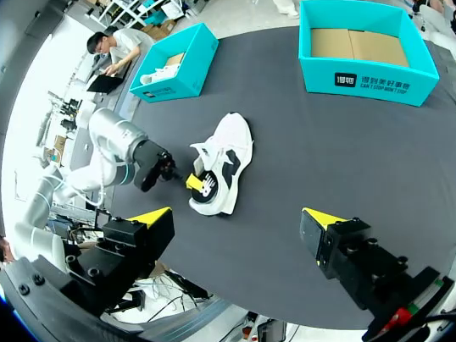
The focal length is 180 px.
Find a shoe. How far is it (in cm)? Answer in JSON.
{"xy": [225, 154], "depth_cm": 43.8}
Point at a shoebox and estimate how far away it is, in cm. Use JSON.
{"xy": [195, 41], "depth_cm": 58.5}
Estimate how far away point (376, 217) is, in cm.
29.9
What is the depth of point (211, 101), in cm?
61.9
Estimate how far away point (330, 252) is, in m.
0.064
